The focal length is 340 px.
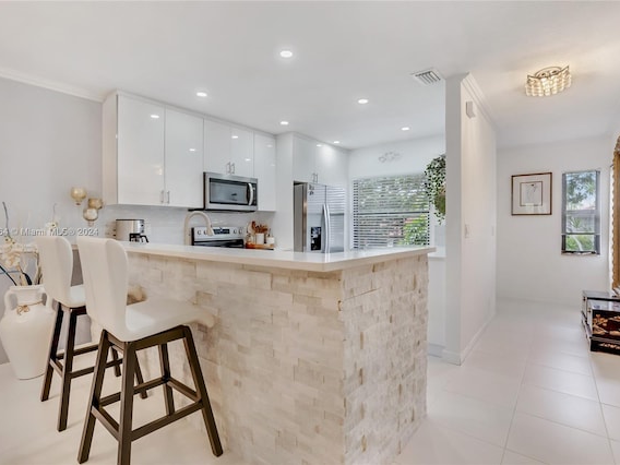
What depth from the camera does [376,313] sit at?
150cm

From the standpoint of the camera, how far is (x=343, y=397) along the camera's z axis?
128 centimetres

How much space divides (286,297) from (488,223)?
11.2 ft

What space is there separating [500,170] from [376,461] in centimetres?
528

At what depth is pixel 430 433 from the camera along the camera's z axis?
1.86 metres

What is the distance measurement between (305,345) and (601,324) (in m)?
3.21

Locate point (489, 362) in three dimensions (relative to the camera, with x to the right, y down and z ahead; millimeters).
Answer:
(1504, 1092, 2838)

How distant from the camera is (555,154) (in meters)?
5.08

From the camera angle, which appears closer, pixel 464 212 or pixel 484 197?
pixel 464 212

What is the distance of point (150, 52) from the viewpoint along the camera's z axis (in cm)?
242

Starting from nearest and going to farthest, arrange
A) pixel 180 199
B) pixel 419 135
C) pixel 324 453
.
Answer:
pixel 324 453, pixel 180 199, pixel 419 135

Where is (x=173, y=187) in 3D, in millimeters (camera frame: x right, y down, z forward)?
(-1431, -473, 3518)

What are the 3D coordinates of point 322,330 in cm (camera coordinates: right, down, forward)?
(5, 38, 132)

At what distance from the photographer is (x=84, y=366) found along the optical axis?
2.69 meters

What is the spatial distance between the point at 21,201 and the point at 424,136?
15.3 ft

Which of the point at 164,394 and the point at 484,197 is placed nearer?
the point at 164,394

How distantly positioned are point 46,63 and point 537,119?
4.92m

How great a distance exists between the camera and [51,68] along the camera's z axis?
2651 mm

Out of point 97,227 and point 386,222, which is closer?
point 97,227

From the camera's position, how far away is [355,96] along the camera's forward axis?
3.26 metres

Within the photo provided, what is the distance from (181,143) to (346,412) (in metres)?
3.18

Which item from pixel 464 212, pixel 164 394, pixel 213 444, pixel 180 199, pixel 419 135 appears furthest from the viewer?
pixel 419 135

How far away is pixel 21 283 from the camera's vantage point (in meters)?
2.63
